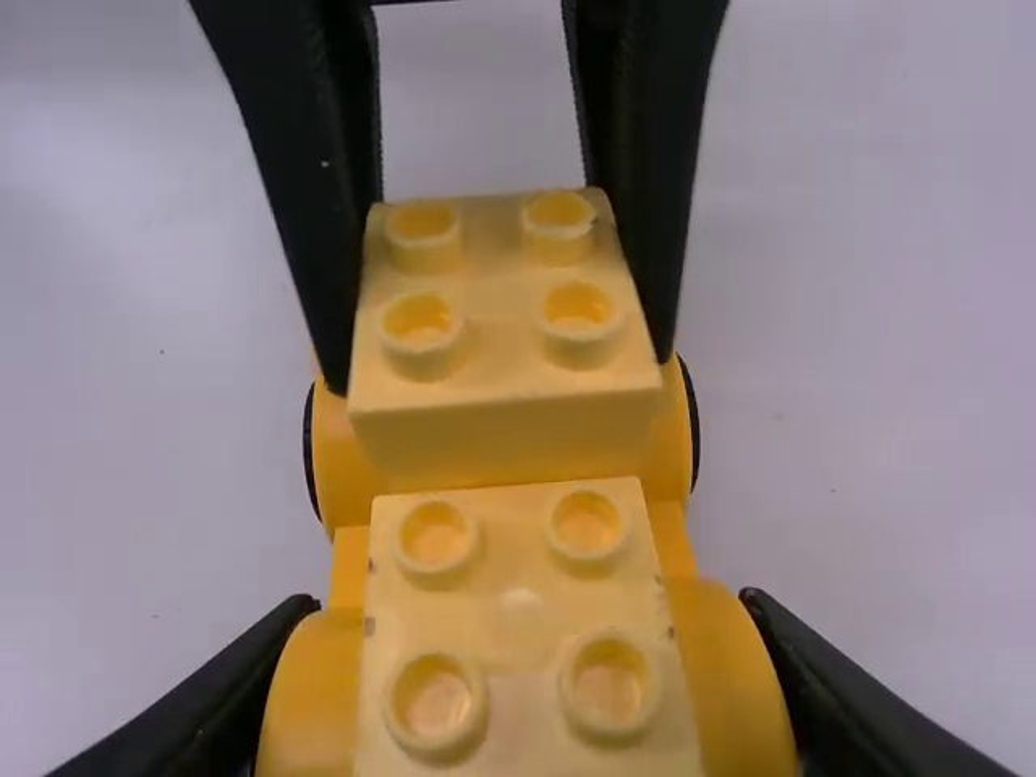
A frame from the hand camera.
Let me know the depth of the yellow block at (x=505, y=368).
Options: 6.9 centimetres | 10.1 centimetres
6.9 centimetres
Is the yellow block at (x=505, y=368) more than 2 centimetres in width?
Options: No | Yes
Yes
